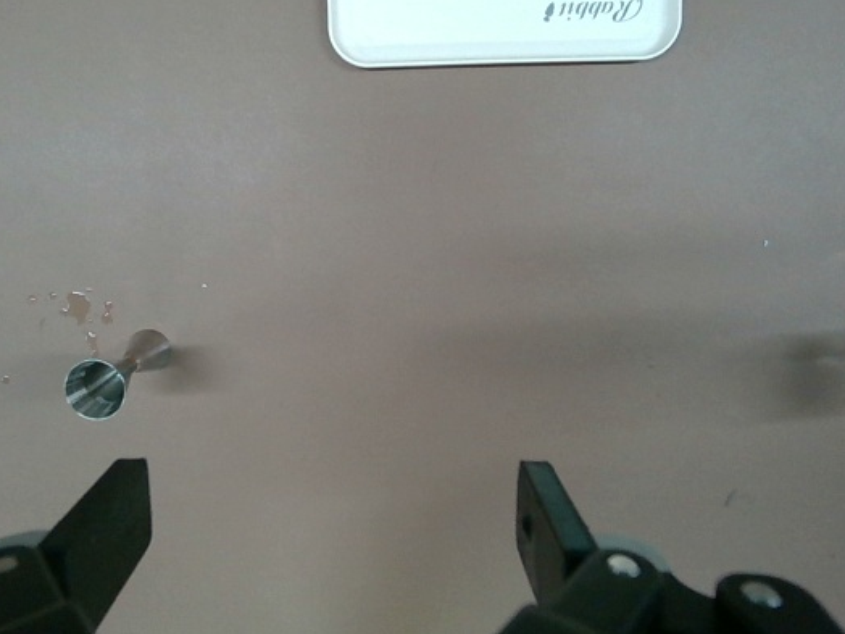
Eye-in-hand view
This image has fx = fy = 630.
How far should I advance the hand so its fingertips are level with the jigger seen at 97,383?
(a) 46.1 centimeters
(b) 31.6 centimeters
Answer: b
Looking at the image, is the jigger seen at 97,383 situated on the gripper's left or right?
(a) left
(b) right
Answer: a
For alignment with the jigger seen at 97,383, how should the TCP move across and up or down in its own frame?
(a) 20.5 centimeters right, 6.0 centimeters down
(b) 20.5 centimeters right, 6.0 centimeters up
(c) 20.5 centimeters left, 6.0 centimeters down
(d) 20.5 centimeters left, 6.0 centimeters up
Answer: c
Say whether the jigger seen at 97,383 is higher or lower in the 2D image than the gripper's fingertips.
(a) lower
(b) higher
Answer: b
